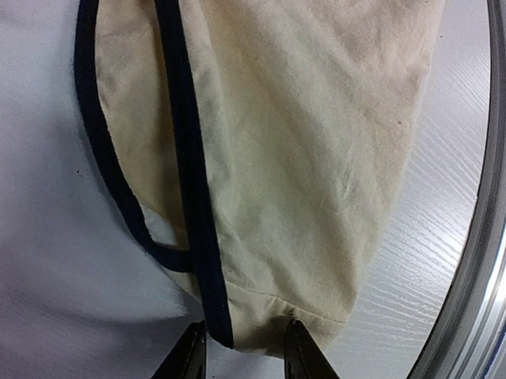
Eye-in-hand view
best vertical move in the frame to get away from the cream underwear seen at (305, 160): down
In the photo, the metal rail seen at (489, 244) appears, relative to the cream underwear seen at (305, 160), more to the right.
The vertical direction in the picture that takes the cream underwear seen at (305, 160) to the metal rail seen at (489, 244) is down.
